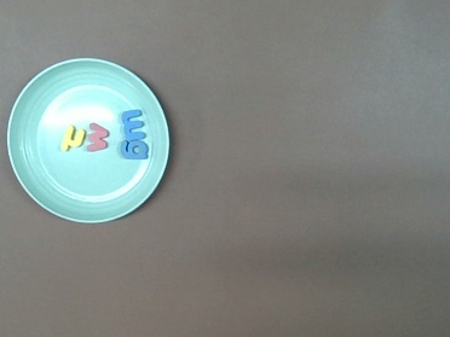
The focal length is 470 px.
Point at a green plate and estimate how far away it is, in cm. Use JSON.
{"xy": [61, 180], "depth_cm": 60.4}
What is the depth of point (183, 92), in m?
0.584
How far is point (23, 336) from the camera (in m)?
0.657
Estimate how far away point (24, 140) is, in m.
0.588
